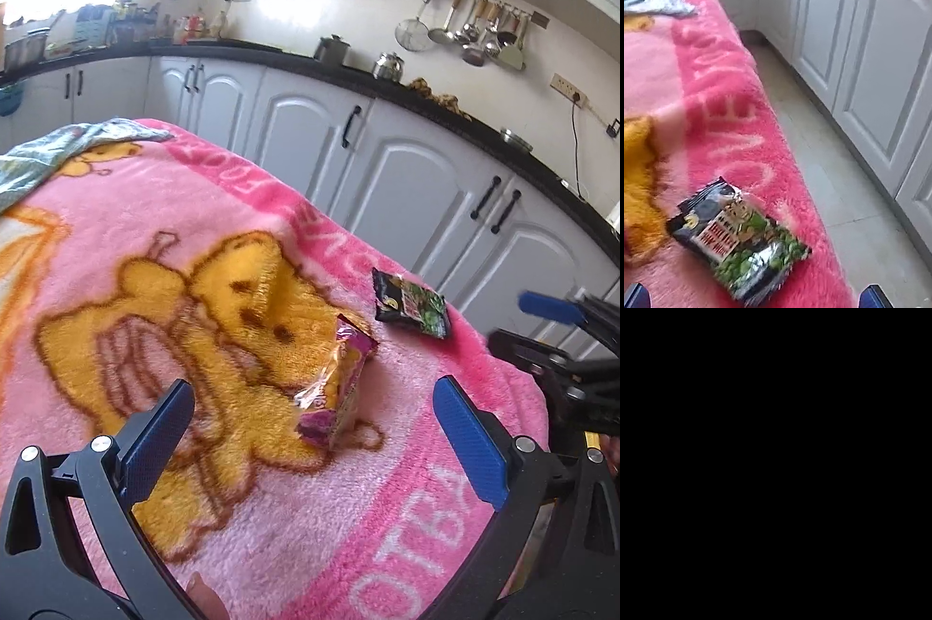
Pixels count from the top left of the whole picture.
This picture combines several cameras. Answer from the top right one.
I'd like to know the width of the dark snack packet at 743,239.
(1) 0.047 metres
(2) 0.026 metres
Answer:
1
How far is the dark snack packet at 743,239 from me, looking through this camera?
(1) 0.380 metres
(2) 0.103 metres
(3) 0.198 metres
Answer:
3
